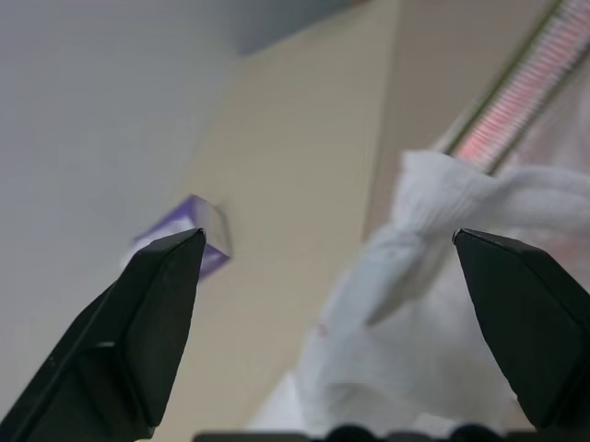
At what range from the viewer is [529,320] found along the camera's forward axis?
0.238ft

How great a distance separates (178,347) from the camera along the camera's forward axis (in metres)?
0.080

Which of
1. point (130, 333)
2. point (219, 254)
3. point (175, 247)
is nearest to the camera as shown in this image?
point (130, 333)

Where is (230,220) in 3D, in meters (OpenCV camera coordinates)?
(-0.093, -0.002, 0.513)

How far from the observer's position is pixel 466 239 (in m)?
0.100

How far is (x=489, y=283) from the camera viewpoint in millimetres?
88

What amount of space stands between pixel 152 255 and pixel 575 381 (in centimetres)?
8.3

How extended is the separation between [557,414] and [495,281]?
0.030 m

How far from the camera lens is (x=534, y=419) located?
0.230 ft

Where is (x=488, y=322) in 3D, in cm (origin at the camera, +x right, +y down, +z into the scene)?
(4.7, 2.5, 8.8)

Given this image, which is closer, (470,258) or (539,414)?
(539,414)

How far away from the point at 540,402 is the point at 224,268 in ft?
1.367

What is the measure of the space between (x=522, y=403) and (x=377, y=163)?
357 millimetres

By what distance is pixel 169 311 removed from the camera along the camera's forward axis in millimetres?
75

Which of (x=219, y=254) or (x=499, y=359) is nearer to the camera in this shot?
(x=499, y=359)

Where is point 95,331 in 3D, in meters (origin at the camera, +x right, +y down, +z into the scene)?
(-0.034, 0.018, 0.060)

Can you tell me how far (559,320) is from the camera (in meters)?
0.064

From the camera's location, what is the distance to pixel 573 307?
63 mm

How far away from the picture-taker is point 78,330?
61 mm

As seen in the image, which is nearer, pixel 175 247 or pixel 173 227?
pixel 175 247

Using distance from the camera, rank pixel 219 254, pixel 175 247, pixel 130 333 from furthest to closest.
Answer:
pixel 219 254 → pixel 175 247 → pixel 130 333
